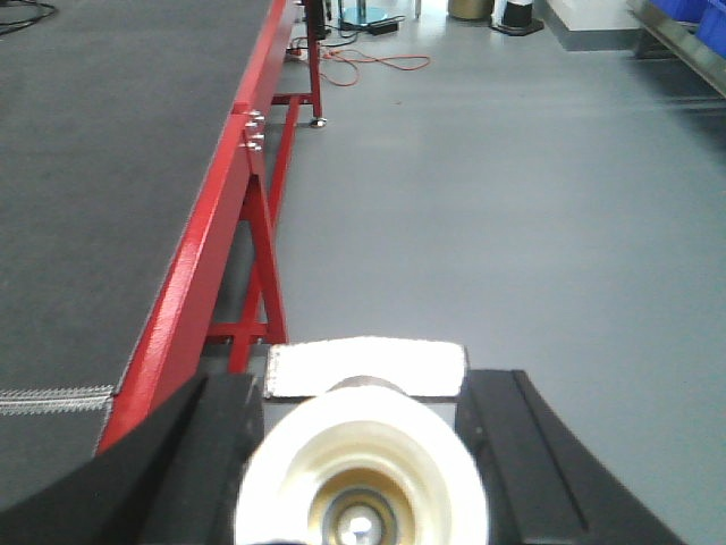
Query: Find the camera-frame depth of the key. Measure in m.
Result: not in frame
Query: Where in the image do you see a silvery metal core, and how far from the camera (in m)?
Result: 360,526, 0.11 metres
